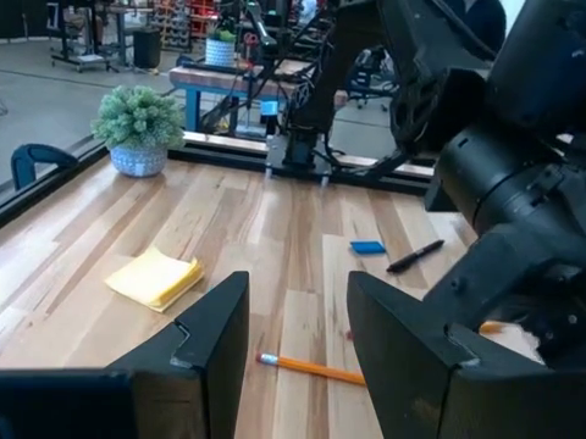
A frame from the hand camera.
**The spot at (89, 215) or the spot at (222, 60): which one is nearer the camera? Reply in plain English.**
The spot at (89, 215) is closer to the camera.

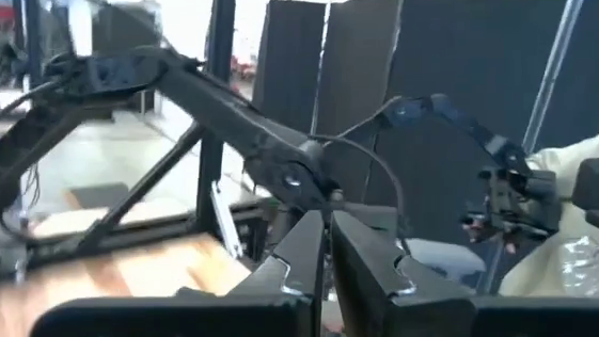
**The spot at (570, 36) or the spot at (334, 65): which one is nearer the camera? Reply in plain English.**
The spot at (570, 36) is closer to the camera.

